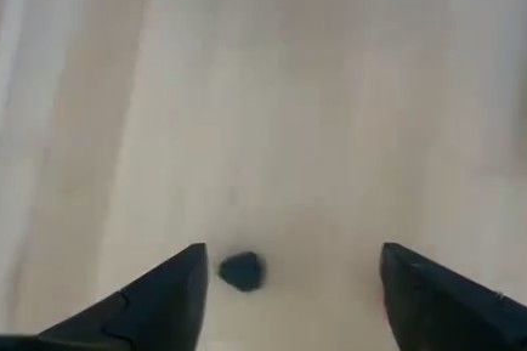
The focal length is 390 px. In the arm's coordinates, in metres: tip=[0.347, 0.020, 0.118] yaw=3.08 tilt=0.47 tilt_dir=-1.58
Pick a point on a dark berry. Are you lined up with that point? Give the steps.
Dark berry: at (243, 271)
Where the gripper would land: (274, 252)
Gap right in the image ≈ -0.018 m
Gap up in the image ≈ -0.011 m
Image right, in the arm's axes = (cos(yaw), sin(yaw)) = (cos(3.08), sin(3.08)) = (-0.998, 0.062)
Image up, in the arm's axes = (-sin(yaw), cos(yaw)) = (-0.062, -0.998)
Move = gap right × image right + gap up × image up = -0.018 × (-0.998, 0.062) + (-0.011) × (-0.062, -0.998) = (0.019, 0.010) m
New position = tip + move = (0.347, 0.020) + (0.019, 0.010) = (0.366, 0.030) m
Distance to move = √(0.019² + 0.010²) = 0.021 m
Lined up (within 0.02 m)? 0.021 ≥ 0.02, so no
